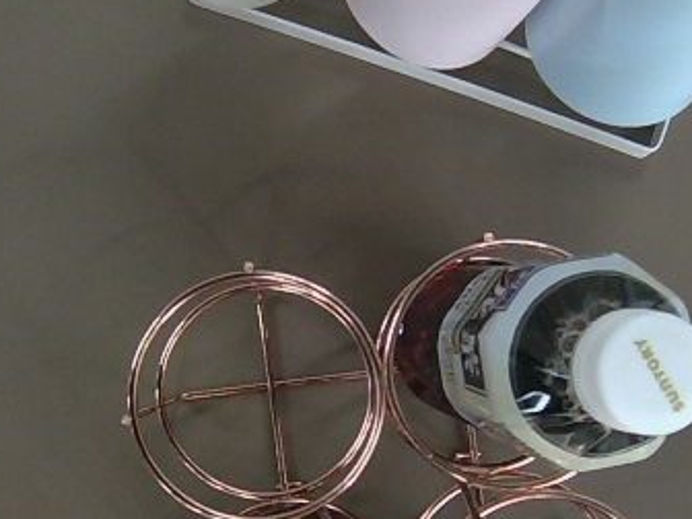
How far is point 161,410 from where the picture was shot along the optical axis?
0.436 metres

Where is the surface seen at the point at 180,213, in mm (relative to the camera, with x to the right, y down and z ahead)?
(-77, -21, 454)

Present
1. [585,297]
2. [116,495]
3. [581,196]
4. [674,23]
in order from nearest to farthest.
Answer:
[585,297] → [674,23] → [116,495] → [581,196]

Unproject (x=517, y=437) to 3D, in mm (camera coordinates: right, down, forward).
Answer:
(55, 57, 301)

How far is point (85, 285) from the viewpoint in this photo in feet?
1.466

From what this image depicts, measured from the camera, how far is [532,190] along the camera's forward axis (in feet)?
1.523

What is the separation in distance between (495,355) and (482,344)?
0.011 metres

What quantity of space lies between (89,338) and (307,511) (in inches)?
5.18

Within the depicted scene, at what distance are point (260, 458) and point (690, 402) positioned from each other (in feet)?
0.758

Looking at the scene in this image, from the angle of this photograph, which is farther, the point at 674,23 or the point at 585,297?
the point at 674,23

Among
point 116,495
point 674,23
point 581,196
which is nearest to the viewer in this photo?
point 674,23

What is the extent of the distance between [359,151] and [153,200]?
0.100m

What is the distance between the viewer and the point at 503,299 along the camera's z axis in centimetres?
30.8

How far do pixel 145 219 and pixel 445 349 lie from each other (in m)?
0.173

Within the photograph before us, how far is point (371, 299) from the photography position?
0.453 m

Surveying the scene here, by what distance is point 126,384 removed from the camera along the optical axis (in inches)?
17.38

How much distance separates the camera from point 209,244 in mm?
452

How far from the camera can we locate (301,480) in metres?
0.439

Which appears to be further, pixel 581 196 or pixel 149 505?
pixel 581 196

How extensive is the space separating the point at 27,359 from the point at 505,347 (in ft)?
0.804

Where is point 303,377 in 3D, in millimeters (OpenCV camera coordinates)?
(-20, 55, 446)

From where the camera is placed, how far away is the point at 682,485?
0.449m
